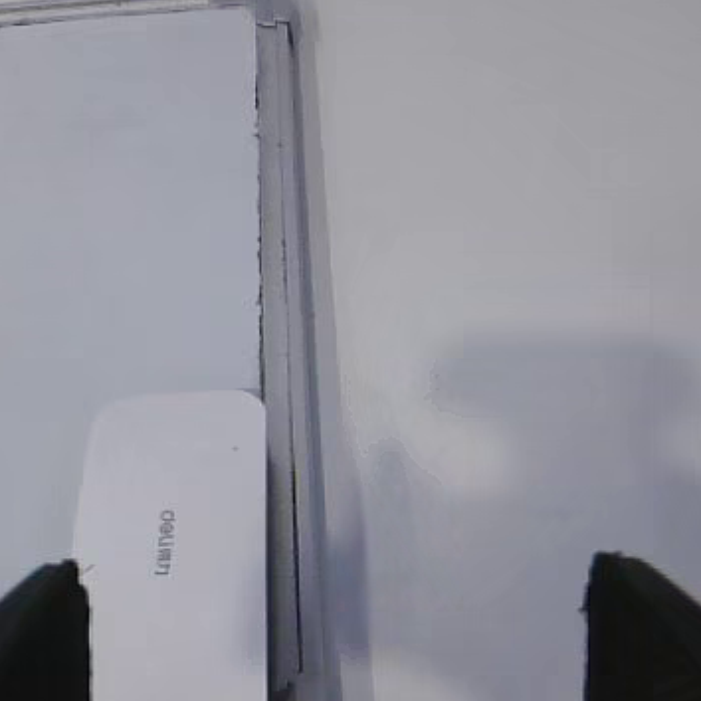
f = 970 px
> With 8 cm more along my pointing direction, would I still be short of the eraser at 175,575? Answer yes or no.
yes
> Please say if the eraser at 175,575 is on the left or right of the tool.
left
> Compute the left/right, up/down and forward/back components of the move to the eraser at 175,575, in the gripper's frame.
left by 4.5 cm / down by 9.3 cm / forward by 15.2 cm
